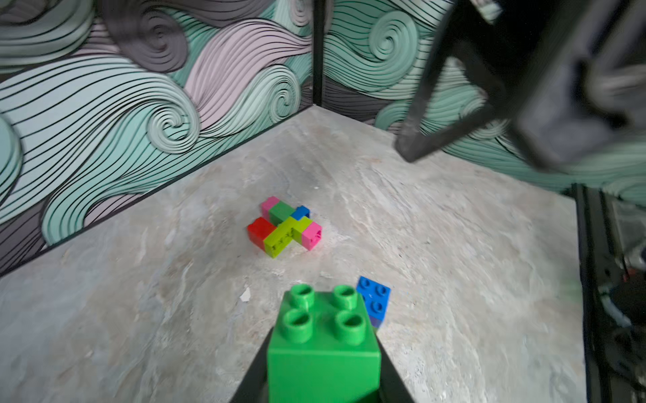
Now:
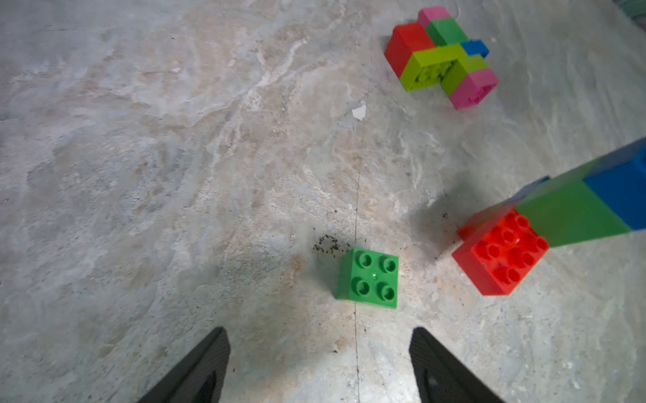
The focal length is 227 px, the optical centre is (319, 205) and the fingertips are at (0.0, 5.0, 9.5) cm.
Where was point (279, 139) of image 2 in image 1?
[191, 359]
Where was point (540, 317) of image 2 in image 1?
[413, 371]
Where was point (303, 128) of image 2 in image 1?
[207, 336]
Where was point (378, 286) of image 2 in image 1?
out of view
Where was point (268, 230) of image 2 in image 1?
out of view
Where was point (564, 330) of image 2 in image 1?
[431, 370]
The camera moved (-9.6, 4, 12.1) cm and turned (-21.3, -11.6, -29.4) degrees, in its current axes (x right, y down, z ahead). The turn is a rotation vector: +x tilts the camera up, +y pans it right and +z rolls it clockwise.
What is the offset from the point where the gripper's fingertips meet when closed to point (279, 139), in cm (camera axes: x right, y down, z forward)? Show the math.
Same point in image 1: (191, 359)
Lens distortion: small, but non-square pixels can throw off triangulation
Depth ~ 21.7 cm
Right of the camera ~ -3.8 cm
Down from the camera ~ -5.9 cm
Offset = (right, down, depth) - fingertips = (-3.8, -5.9, 21.7) - (0.0, 5.0, 9.5) = (-3.8, -10.9, 12.2) cm
Between the fingers? no
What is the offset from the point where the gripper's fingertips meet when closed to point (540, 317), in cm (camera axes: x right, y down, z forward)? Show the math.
Same point in image 1: (413, 371)
Lens distortion: small
Without the rotation = (413, 371) rotated by (21.3, 11.6, 29.4) degrees = (380, 304)
Disparity in x = 380 - 540 = -160 px
Pixels from centre = 380 - 319 = 61 px
Depth = (focal length * move right - pixels from centre * move ahead) / disparity = (227 * (-9.6) - 61 * 12.1) / (-160) = (-2179.2 - 738.1) / (-160) = -2917.3 / (-160) = 18.2 cm
Right of the camera ~ 17.9 cm
Down from the camera ~ 8.5 cm
Offset = (right, down, depth) - fingertips = (17.9, 8.5, 18.2) - (0.0, 5.0, 9.5) = (17.9, 3.5, 8.7) cm
Between the fingers? no
